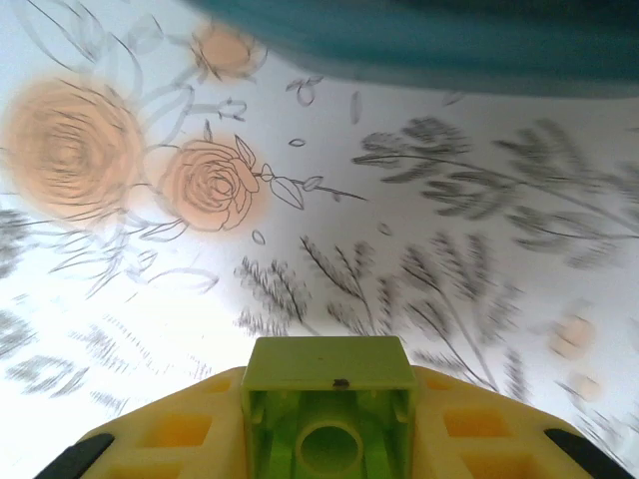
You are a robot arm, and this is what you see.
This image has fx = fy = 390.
| the spot at pixel (414, 307) depth estimate | 12.0 cm |
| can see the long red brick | Nope |
| camera-to-light green lego distance | 7.1 cm |
| the spot at pixel (336, 206) z-depth | 11.5 cm |
